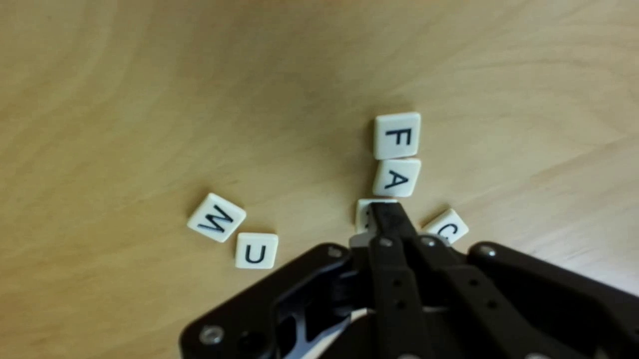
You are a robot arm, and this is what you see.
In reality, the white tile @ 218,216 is 19 mm wide.
